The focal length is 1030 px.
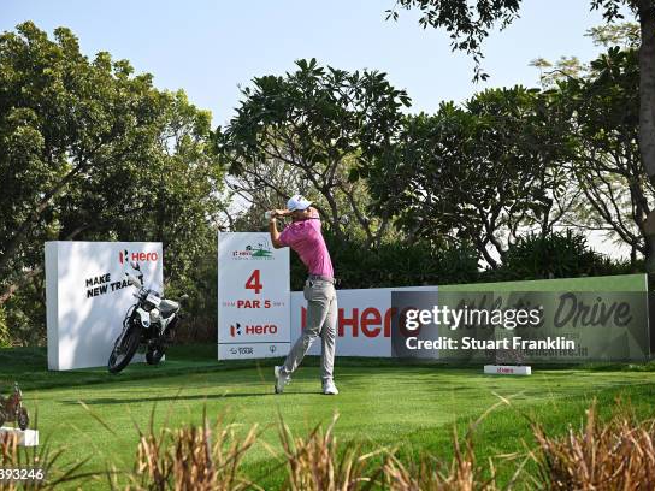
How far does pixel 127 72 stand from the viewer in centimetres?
3755

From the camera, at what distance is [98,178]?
35.7 meters

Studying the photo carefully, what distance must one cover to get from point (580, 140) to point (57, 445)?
23.1 m

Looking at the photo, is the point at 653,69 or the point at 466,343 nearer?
the point at 466,343

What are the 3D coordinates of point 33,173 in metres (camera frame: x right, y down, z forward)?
(-9.28, -2.26, 32.57)

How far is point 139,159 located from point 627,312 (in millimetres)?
22842

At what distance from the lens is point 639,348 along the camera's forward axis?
1585 cm

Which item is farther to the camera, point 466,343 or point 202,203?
point 202,203

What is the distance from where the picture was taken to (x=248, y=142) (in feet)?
88.0

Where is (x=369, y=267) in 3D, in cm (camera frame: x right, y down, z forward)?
(93, 50, 2308)

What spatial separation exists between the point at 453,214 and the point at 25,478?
25.1 m

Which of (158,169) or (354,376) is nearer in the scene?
(354,376)

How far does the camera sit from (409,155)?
2704 cm

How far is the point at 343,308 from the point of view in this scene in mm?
19501

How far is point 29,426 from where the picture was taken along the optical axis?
7.59 m

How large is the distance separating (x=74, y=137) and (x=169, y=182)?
3644mm

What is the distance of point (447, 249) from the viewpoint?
23209 millimetres

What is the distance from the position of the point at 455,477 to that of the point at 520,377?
974 centimetres

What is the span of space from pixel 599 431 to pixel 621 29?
40973mm

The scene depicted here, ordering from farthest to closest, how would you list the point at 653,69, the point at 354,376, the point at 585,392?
the point at 653,69 → the point at 354,376 → the point at 585,392

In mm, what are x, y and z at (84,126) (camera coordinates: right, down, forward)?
(-8129, -3974, 34637)

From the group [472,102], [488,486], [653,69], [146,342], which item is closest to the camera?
[488,486]

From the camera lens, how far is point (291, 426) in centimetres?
788
